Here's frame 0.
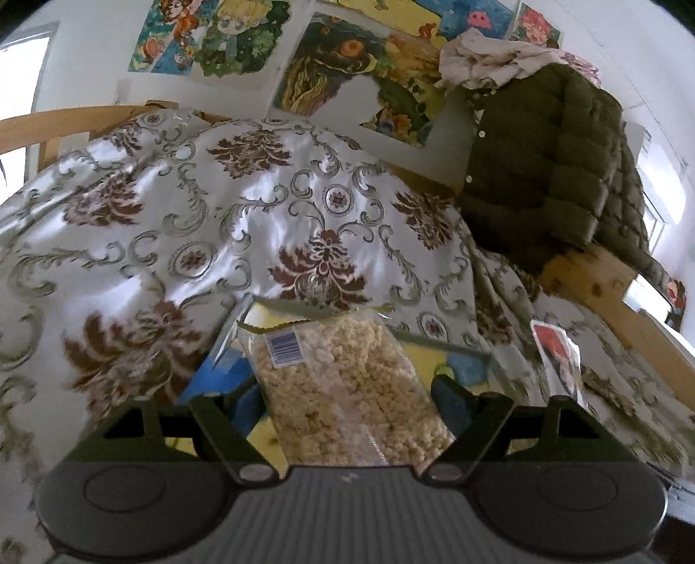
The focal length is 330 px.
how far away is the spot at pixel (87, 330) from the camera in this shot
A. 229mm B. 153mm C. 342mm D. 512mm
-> A.
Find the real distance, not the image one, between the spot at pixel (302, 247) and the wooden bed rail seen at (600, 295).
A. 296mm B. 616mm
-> B.
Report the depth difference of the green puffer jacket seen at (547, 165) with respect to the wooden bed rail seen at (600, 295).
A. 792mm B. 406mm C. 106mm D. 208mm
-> C.
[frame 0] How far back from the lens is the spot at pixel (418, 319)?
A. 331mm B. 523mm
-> B.
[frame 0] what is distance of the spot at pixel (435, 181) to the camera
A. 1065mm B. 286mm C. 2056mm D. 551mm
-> A.
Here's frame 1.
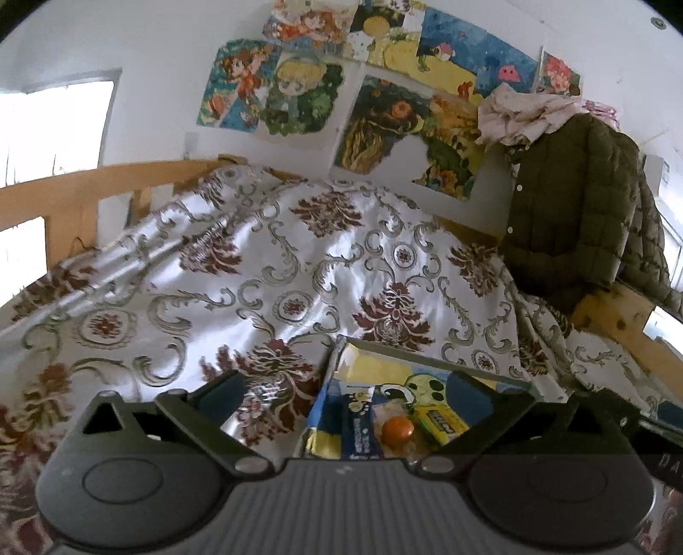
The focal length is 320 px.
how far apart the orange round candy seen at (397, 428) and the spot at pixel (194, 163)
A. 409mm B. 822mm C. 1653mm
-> B.
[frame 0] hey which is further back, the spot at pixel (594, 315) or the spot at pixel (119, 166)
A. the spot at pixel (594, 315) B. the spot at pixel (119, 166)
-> A.
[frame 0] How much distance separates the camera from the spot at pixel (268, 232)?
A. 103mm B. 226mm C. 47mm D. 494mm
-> D.
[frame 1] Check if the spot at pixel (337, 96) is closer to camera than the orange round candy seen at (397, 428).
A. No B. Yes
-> A.
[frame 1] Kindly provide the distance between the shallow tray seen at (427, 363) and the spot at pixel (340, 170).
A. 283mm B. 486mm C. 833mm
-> C.
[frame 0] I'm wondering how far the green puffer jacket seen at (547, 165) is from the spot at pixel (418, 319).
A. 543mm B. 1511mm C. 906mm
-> A.
